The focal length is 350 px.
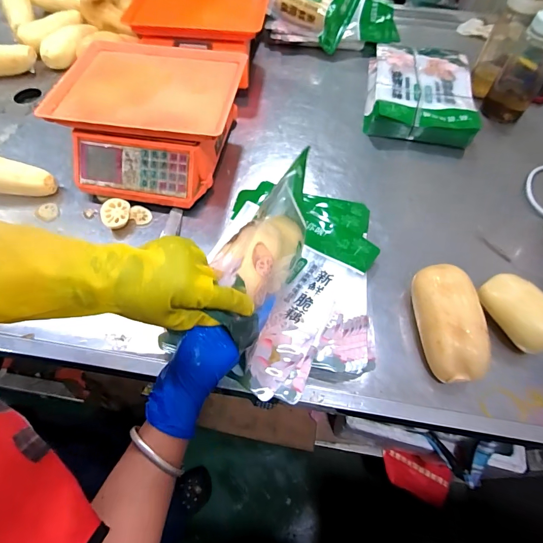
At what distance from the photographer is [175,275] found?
0.300 m

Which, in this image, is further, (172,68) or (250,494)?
(250,494)

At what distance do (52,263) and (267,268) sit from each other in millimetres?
211

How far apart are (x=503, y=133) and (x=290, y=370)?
660 mm

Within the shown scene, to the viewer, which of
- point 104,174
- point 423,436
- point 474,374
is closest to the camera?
point 474,374

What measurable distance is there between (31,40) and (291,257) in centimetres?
80.2

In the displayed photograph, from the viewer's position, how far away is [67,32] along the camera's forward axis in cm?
80.4

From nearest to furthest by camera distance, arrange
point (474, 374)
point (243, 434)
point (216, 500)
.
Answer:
1. point (474, 374)
2. point (243, 434)
3. point (216, 500)

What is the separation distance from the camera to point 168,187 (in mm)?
581

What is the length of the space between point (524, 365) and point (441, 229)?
0.238 m

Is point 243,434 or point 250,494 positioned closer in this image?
point 243,434

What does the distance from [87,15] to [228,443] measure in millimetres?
1215

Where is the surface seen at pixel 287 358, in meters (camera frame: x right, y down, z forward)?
(0.020, 0.112, 0.453)

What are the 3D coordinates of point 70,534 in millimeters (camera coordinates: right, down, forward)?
(-115, 151, 203)

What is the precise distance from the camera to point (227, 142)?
2.287 ft

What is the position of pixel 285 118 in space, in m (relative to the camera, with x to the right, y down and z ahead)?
(0.029, -0.322, 0.739)

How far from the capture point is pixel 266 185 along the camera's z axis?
0.614 metres

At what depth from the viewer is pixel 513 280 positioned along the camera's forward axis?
47.0 cm

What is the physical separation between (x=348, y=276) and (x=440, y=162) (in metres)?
0.344

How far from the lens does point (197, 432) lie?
1094 millimetres

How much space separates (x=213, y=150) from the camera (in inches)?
23.78

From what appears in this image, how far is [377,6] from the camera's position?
3.032ft

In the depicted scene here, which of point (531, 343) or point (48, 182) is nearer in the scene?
point (531, 343)
